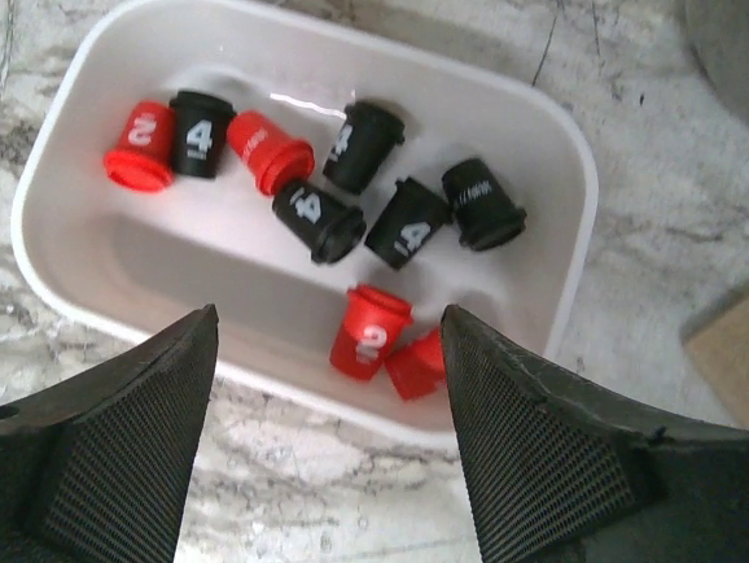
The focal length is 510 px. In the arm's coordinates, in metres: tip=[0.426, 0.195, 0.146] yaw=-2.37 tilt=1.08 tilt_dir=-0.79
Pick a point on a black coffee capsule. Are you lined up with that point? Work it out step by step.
Black coffee capsule: pixel (487, 218)
Spot straight below the gripper: (332, 341)
Error right in the image ≈ 0.076 m
Error up in the image ≈ 0.058 m
Image right, in the arm's axes = (cos(yaw), sin(yaw)) = (cos(-2.37), sin(-2.37)) = (-0.717, -0.697)
Image up, in the arm's axes = (-sin(yaw), cos(yaw)) = (0.697, -0.717)
Move = error right * image right + error up * image up = 0.076 * (-0.717, -0.697) + 0.058 * (0.697, -0.717) = (-0.014, -0.095) m
Goal = tip + move = (0.426, 0.195) + (-0.014, -0.095) = (0.412, 0.100) m
Length of the move = sqrt((-0.014)^2 + (-0.095)^2) = 0.096 m
Lined up (within 0.02 m)? 0.096 >= 0.02, so no
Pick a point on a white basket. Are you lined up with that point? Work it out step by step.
White basket: pixel (122, 261)
Spot straight below the gripper: (332, 341)
Error right in the image ≈ -0.118 m
Error up in the image ≈ 0.045 m
Image right, in the arm's axes = (cos(yaw), sin(yaw)) = (cos(-2.37), sin(-2.37)) = (-0.717, -0.697)
Image up, in the arm's axes = (-sin(yaw), cos(yaw)) = (0.697, -0.717)
Move = error right * image right + error up * image up = -0.118 * (-0.717, -0.697) + 0.045 * (0.697, -0.717) = (0.116, 0.050) m
Goal = tip + move = (0.426, 0.195) + (0.116, 0.050) = (0.542, 0.245) m
Length of the move = sqrt(0.116^2 + 0.050^2) = 0.126 m
Lined up (within 0.02 m)? 0.126 >= 0.02, so no
